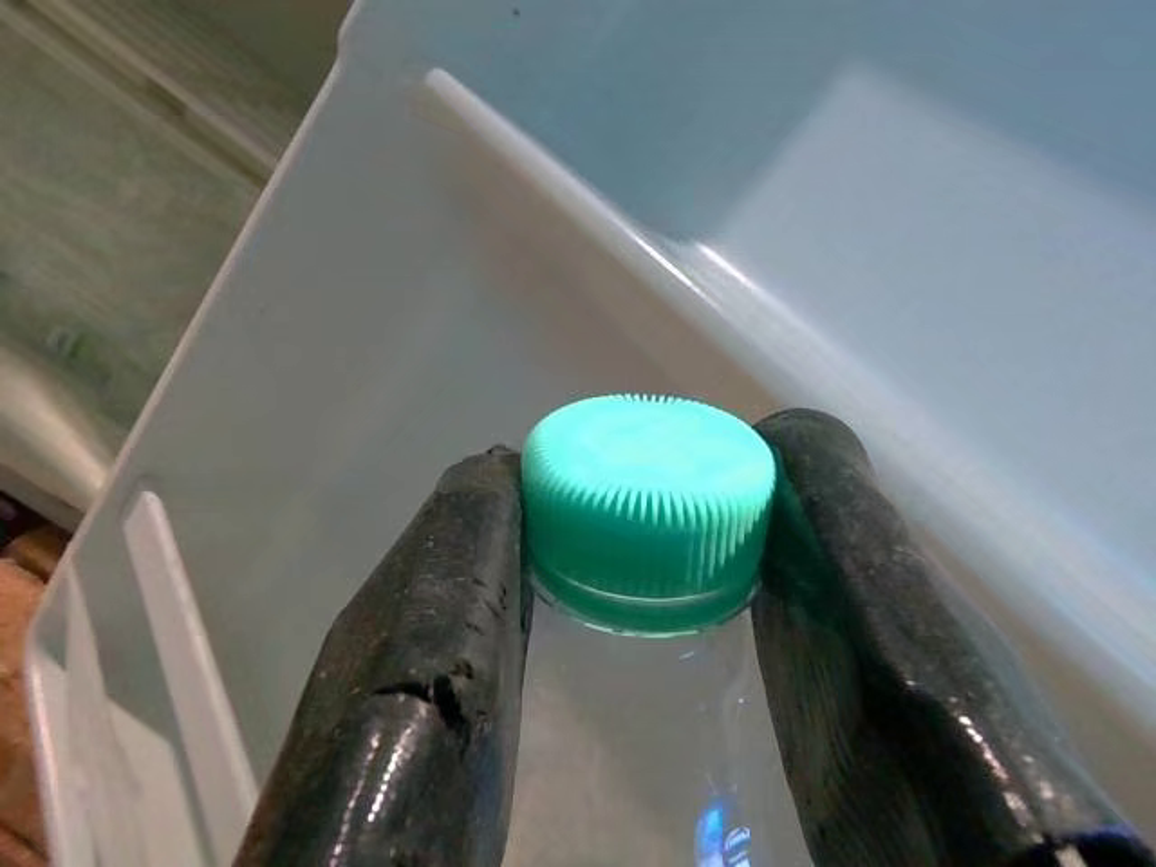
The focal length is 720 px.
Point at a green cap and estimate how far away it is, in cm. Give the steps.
Pixel: (643, 488)
Endpoints: (526, 514), (768, 514)
Size in the image = 768 - 526 = 242 px
True size: about 2.7 cm
Distance = focal length * true size / size in the image = 720 * 2.7 / 242 = 8.0 cm
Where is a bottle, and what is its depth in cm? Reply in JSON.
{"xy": [616, 596], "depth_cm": 8.0}
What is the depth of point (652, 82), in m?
0.255
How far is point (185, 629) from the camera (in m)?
0.269
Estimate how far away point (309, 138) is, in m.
0.260
